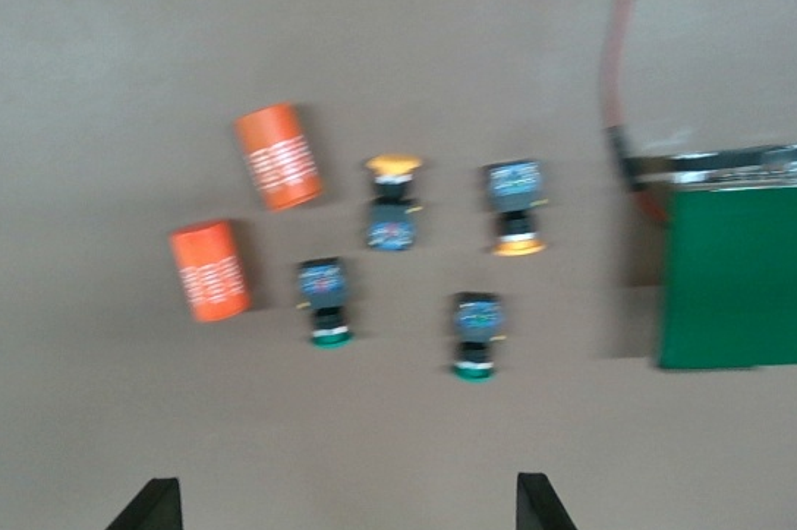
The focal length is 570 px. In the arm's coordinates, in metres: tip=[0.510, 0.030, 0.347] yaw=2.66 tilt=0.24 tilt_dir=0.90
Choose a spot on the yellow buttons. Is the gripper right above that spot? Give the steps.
Yellow buttons: pixel (391, 202)
Spot straight below the gripper: (393, 221)
Offset right in the picture ~ -0.001 m
Offset up in the picture ~ 0.015 m
Picture right, in the arm's axes = (cos(yaw), sin(yaw)) = (cos(2.66), sin(2.66)) = (-0.886, 0.463)
Picture up, in the arm's axes = (-sin(yaw), cos(yaw)) = (-0.463, -0.886)
Move = offset right * picture right + offset up * picture up = -0.001 * (-0.886, 0.463) + 0.015 * (-0.463, -0.886) = (-0.006, -0.014) m
Goal = tip + move = (0.510, 0.030) + (-0.006, -0.014) = (0.504, 0.016) m
Length of the move = sqrt((-0.006)**2 + (-0.014)**2) = 0.015 m
Lined up (within 0.02 m)? 0.015 < 0.02, so yes
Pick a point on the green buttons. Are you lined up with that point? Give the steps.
Green buttons: pixel (327, 303)
Spot straight below the gripper: (393, 221)
Offset right in the picture ~ -0.060 m
Offset up in the picture ~ -0.073 m
Picture right, in the arm's axes = (cos(yaw), sin(yaw)) = (cos(2.66), sin(2.66)) = (-0.886, 0.463)
Picture up, in the arm's axes = (-sin(yaw), cos(yaw)) = (-0.463, -0.886)
Move = offset right * picture right + offset up * picture up = -0.060 * (-0.886, 0.463) + (-0.073) * (-0.463, -0.886) = (0.087, 0.037) m
Goal = tip + move = (0.510, 0.030) + (0.087, 0.037) = (0.597, 0.067) m
Length of the move = sqrt(0.087**2 + 0.037**2) = 0.095 m
Lined up (within 0.02 m)? 0.095 >= 0.02, so no
